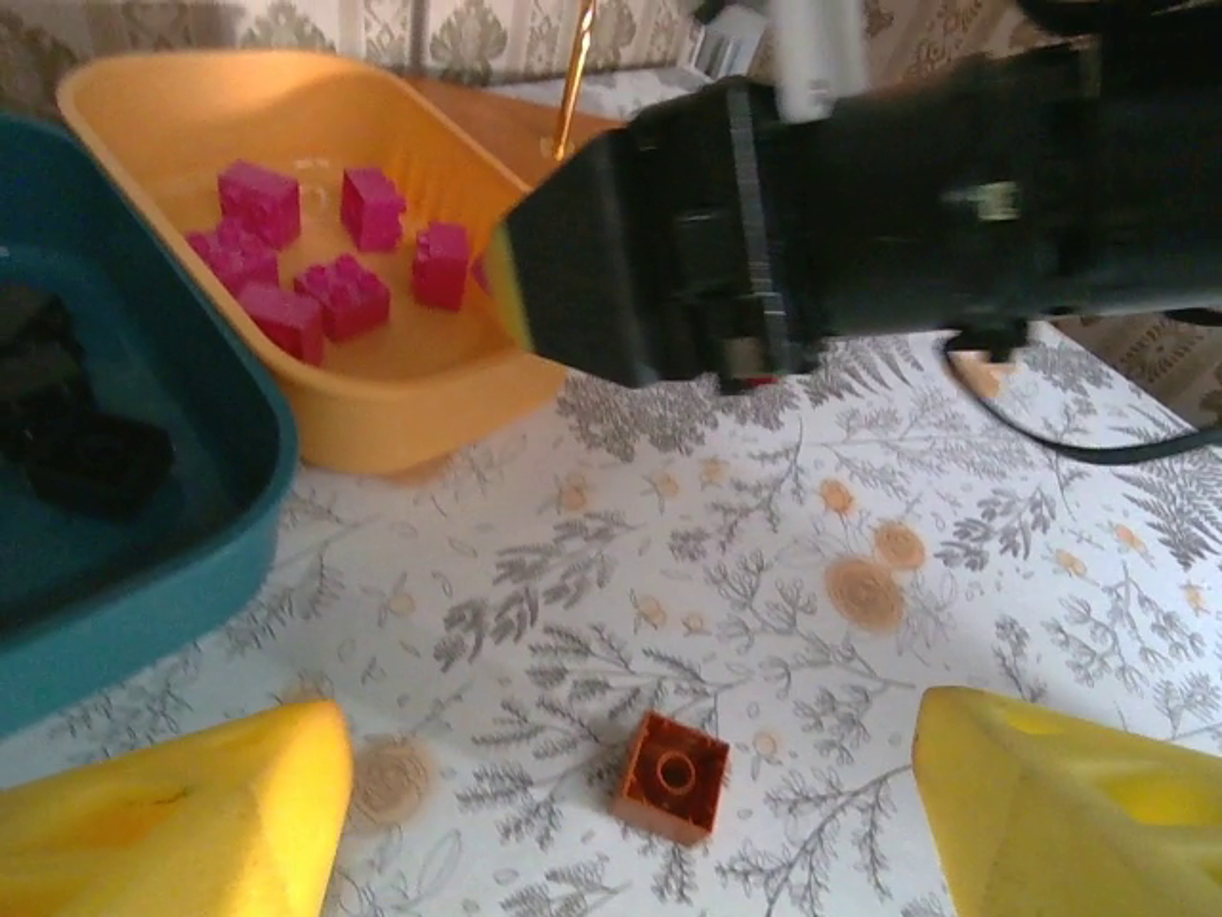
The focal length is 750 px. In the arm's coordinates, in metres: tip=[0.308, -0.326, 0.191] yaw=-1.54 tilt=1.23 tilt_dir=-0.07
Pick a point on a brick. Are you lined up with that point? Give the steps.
Brick: at (673, 774)
Going straight down, the gripper lands: below the image
Offset right in the image ≈ 0.058 m
Offset up in the image ≈ 0.055 m
Image right, in the arm's axes = (cos(yaw), sin(yaw)) = (cos(-1.54), sin(-1.54)) = (0.031, -1.000)
Image up, in the arm's axes = (-sin(yaw), cos(yaw)) = (1.000, 0.031)
Move = offset right × image right + offset up × image up = 0.058 × (0.031, -1.000) + 0.055 × (1.000, 0.031) = (0.057, -0.056) m
New position = tip + move = (0.308, -0.326) + (0.057, -0.056) = (0.365, -0.382) m
Distance to move = √(0.057² + (-0.056)²) = 0.080 m
Lined up (within 0.02 m)? 0.080 ≥ 0.02, so no
